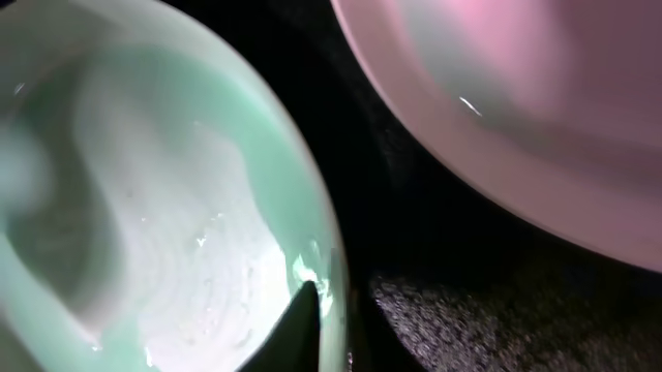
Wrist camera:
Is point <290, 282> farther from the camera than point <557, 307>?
Yep.
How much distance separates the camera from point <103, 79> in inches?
5.3 inches.
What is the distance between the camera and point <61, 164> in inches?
5.7 inches.
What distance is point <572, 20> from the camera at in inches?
3.1 inches.
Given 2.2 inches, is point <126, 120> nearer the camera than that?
Nope.
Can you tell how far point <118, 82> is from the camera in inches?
5.2 inches.
